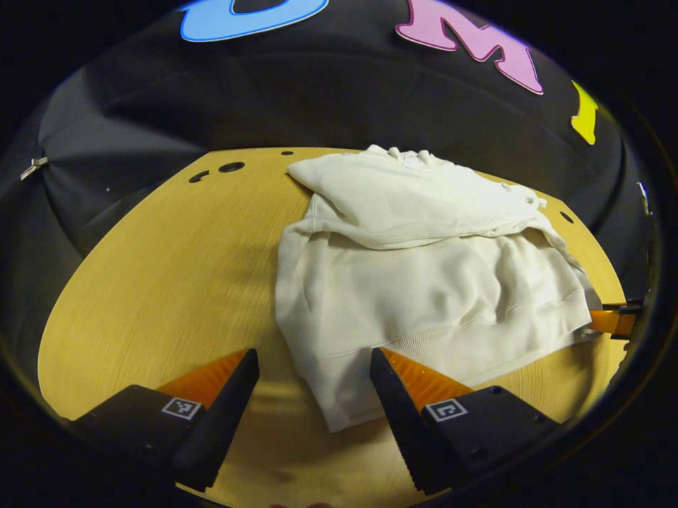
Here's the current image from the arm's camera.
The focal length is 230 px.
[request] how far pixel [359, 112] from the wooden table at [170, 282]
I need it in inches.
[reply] Approx. 18 inches
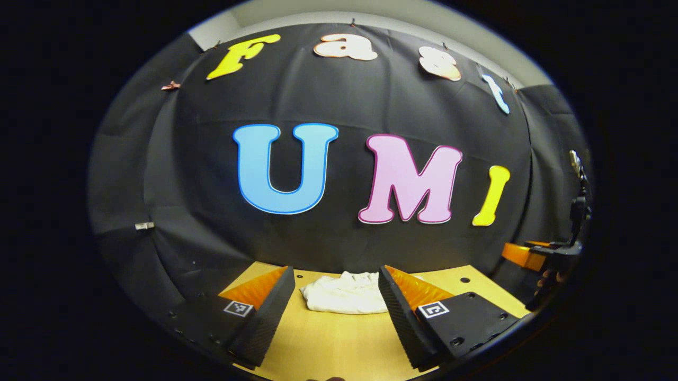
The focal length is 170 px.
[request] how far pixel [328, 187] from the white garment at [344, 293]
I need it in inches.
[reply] Approx. 16 inches
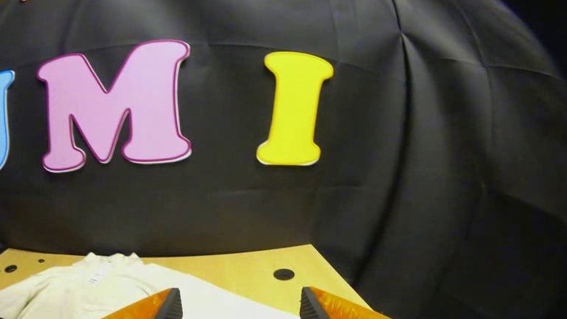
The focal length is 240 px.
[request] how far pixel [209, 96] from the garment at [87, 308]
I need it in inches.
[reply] Approx. 24 inches
